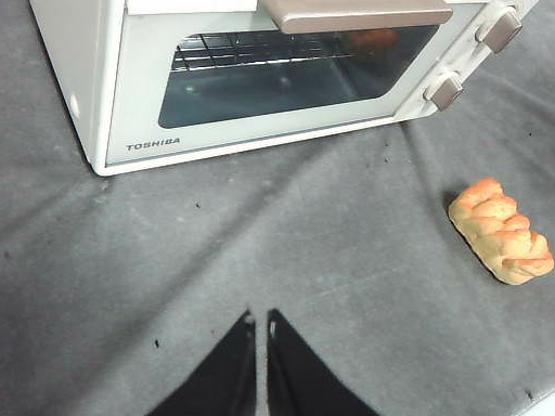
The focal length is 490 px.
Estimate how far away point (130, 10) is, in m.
0.24
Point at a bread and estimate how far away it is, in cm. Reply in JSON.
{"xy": [515, 252], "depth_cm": 45.1}
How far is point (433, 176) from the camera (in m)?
0.53
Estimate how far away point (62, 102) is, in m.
0.42
